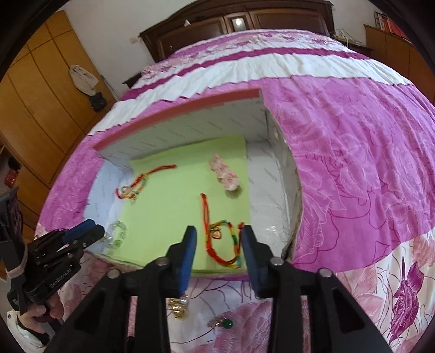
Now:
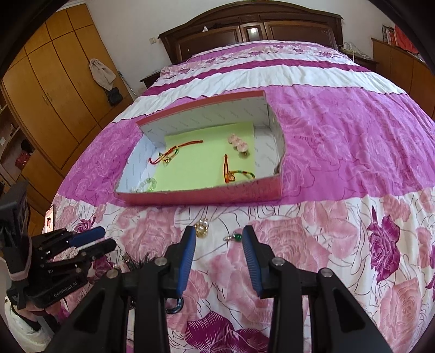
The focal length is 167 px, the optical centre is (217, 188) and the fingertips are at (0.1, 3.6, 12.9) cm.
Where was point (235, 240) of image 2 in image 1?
[223, 327]
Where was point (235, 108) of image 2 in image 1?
[215, 118]
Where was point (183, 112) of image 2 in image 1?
[143, 129]
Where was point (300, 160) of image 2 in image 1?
[316, 199]
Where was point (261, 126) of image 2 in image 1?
[257, 140]
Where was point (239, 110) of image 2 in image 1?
[222, 120]
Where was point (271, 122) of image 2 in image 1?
[272, 136]
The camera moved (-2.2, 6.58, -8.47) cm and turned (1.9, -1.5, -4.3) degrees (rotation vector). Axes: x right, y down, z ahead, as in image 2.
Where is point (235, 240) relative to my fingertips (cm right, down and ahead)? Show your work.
Same point in image 1: (223, 327)
Lens distortion: too large to triangulate
Estimated depth ≈ 19.1 cm
Right of the camera ≈ 2.1 cm
Down from the camera ≈ 6.1 cm
From the fingertips = (right, down, depth) - fingertips = (2.1, 6.1, 19.1) - (0.1, 3.6, 12.9) = (2.0, 2.5, 6.2) cm
If I closed now, would that point be between the fingertips? no
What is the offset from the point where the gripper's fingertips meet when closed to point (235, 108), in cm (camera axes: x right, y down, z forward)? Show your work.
Same point in image 1: (215, 118)
Lens distortion: too large to triangulate
Estimated depth ≈ 26.7 cm
Right of the camera ≈ 3.1 cm
Down from the camera ≈ -14.1 cm
From the fingertips = (right, down, depth) - fingertips = (3.1, -14.1, 26.7) - (0.1, 3.6, 12.9) = (3.0, -17.7, 13.8) cm
If I closed now, would that point be between the fingertips? no
